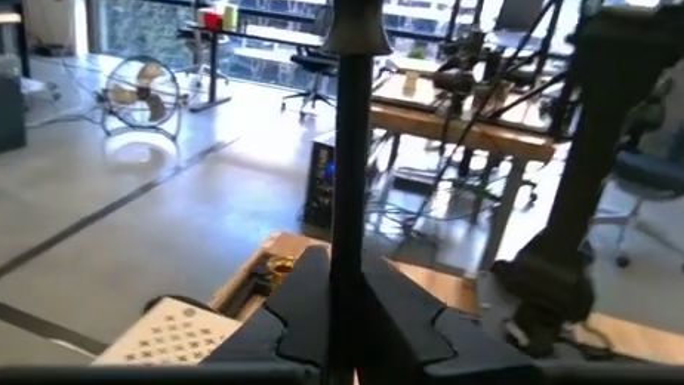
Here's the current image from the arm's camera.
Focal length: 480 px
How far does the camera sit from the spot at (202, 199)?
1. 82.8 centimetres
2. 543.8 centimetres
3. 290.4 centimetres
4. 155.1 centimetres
3
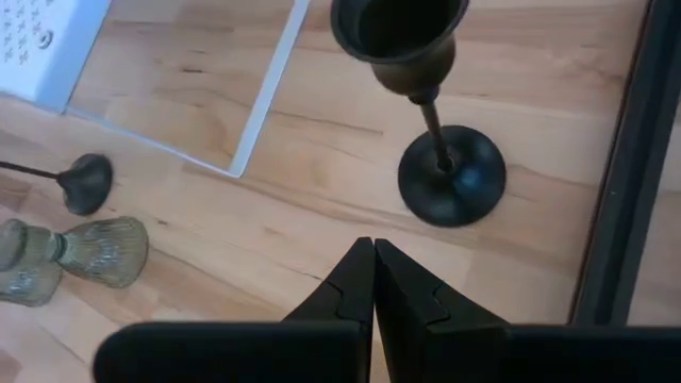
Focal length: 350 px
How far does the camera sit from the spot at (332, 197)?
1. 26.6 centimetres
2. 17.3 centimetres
1
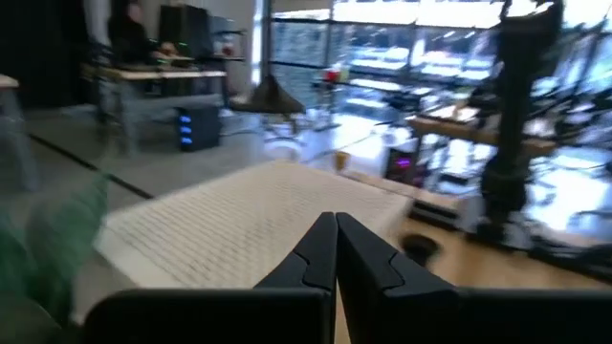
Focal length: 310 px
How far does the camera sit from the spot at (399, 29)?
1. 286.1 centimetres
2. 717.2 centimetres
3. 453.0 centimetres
3
